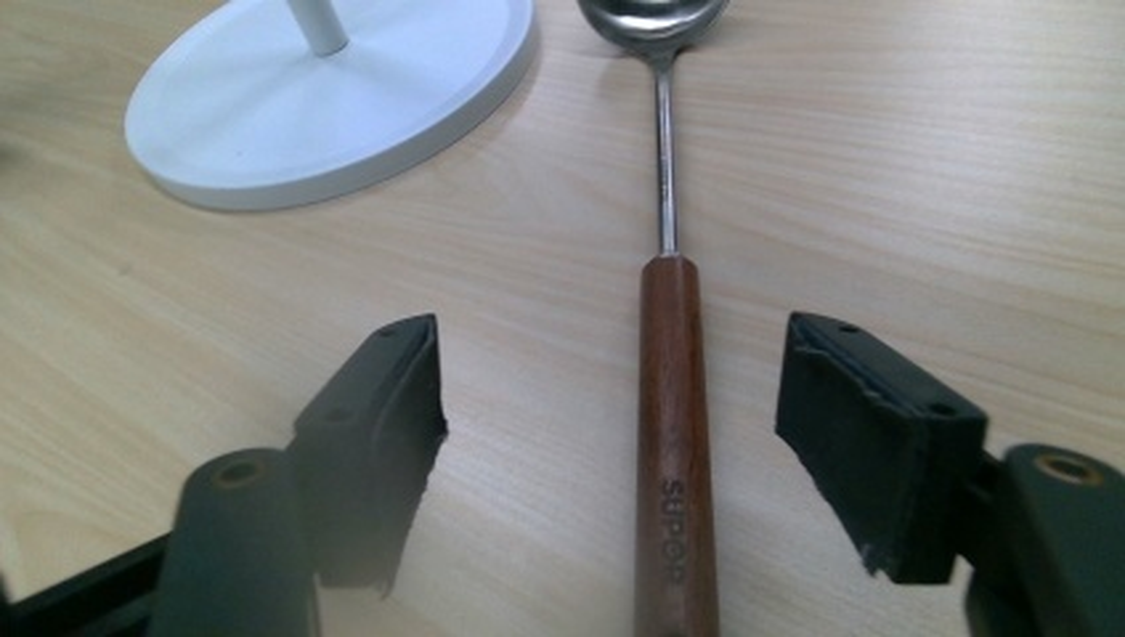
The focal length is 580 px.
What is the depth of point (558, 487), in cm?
15.2
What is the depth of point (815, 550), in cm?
13.3
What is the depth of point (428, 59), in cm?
26.3
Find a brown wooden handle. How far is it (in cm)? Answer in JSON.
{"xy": [677, 590], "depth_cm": 12.0}
